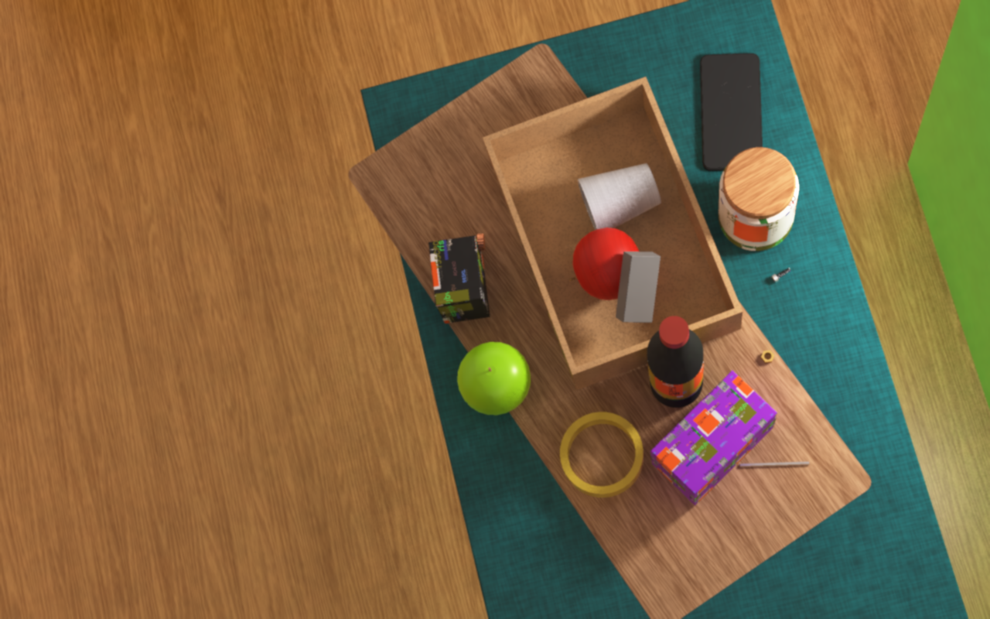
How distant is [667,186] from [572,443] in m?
0.323

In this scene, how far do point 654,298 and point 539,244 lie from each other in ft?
0.571

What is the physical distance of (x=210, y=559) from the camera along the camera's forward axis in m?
2.967

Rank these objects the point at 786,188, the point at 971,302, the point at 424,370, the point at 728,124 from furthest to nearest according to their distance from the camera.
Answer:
1. the point at 424,370
2. the point at 971,302
3. the point at 728,124
4. the point at 786,188

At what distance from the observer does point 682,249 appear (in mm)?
2094

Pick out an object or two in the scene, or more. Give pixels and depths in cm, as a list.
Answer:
- block (637, 286): 200.1 cm

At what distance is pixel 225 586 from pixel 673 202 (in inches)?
47.60

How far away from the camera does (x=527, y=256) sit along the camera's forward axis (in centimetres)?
203.6

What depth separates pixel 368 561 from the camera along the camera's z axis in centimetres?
293.9

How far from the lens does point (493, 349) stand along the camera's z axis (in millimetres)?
2018

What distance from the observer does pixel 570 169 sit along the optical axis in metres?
2.135

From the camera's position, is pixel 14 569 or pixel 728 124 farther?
pixel 14 569

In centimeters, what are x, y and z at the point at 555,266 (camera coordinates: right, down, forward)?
(7.1, -5.0, 210.5)

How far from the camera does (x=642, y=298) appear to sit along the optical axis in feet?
6.584

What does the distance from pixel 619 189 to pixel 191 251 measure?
1253 mm

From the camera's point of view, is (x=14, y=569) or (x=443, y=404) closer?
(x=443, y=404)

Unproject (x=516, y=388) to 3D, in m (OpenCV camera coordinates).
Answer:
(0.024, 0.087, 2.010)

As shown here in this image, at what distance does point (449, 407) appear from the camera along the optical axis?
6.813 feet
